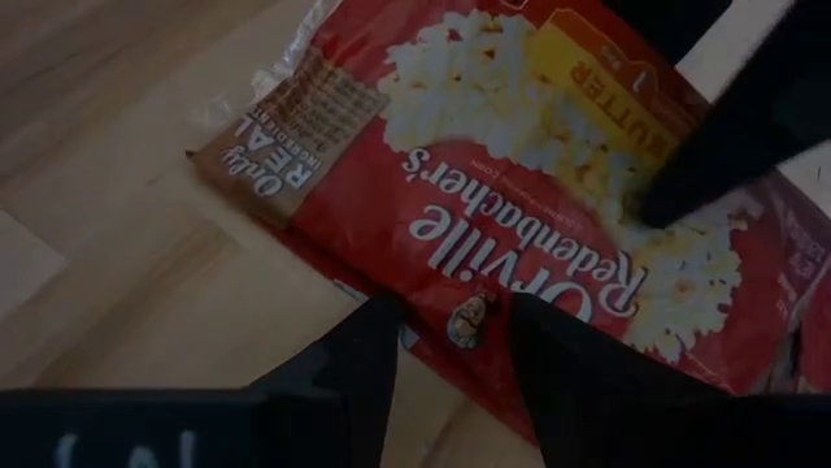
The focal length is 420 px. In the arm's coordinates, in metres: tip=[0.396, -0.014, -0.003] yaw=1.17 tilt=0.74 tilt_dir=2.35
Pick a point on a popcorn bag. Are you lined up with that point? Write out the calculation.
Popcorn bag: pixel (451, 151)
Going straight down, the gripper lands at: (457, 311)
Error right in the picture ≈ -0.007 m
Error up in the picture ≈ 0.037 m
Picture right, in the arm's axes = (cos(yaw), sin(yaw)) = (cos(1.17), sin(1.17)) = (0.390, 0.921)
Picture up, in the arm's axes = (-sin(yaw), cos(yaw)) = (-0.921, 0.390)
Move = error right · picture right + error up · picture up = -0.007 · (0.390, 0.921) + 0.037 · (-0.921, 0.390) = (-0.037, 0.008) m
Goal = tip + move = (0.396, -0.014) + (-0.037, 0.008) = (0.359, -0.006) m
Distance to move = √((-0.037)² + 0.008²) = 0.038 m
Lined up (within 0.02 m)? 0.038 ≥ 0.02, so no
